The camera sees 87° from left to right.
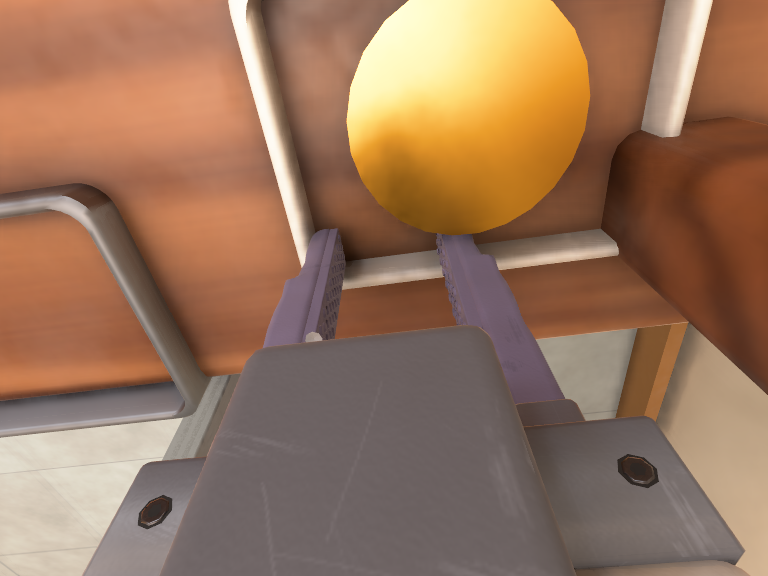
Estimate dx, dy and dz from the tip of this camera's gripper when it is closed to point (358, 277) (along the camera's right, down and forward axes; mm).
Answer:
(-13, 15, -1)

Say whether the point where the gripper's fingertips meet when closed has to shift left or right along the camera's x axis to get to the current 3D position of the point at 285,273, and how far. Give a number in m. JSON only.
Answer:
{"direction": "left", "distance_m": 0.046}

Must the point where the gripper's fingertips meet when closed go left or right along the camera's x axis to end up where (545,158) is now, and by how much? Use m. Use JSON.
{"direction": "right", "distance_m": 0.049}

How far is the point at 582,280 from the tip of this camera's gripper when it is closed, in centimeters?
9.1

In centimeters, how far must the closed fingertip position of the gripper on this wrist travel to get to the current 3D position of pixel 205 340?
10.6

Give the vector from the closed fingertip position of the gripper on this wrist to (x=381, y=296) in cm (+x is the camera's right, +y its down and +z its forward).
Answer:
(-0.3, 2.4, 2.0)

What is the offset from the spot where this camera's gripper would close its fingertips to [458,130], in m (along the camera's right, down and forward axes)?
(0.020, -0.028, -0.045)

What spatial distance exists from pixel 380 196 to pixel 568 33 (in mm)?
68

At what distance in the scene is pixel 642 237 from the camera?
0.14m

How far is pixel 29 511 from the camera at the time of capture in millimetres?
1625

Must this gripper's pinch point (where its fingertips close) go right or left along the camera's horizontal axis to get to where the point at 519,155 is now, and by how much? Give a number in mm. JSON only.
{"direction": "right", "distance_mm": 40}

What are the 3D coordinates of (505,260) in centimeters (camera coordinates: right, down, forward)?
(4.9, -1.1, 16.2)

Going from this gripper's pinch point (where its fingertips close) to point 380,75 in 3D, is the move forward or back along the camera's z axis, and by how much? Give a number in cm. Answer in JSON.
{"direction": "back", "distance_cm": 5.3}

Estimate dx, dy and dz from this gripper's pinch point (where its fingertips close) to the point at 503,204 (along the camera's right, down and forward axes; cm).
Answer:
(3.8, -0.8, -3.2)

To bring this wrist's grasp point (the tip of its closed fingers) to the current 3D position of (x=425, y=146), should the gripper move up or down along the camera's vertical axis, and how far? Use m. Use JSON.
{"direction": "up", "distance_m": 0.024}

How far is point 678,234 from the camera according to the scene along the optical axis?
12.4 centimetres

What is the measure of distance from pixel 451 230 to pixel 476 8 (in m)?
0.06

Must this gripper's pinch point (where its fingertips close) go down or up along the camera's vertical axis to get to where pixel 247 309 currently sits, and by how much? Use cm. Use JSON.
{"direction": "down", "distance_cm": 3.0}

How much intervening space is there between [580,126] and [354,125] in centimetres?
6.8

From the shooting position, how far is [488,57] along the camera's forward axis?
11.3 centimetres
